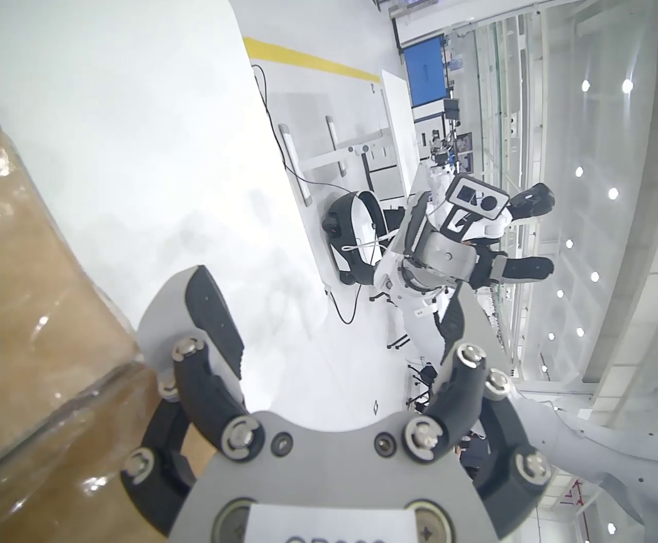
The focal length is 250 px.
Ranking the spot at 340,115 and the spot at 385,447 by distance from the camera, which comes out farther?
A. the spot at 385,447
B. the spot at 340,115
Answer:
B
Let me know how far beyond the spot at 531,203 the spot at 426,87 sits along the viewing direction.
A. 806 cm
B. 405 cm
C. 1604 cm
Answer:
B
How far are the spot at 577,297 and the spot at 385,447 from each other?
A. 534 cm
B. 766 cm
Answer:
B
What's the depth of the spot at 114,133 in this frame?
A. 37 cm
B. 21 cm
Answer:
B
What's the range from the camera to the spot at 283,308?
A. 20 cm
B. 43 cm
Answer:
B
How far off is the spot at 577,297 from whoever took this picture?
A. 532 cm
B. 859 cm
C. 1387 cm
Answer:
A
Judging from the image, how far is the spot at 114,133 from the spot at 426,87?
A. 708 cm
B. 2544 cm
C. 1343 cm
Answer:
A
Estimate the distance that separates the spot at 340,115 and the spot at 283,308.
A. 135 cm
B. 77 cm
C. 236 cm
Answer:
C
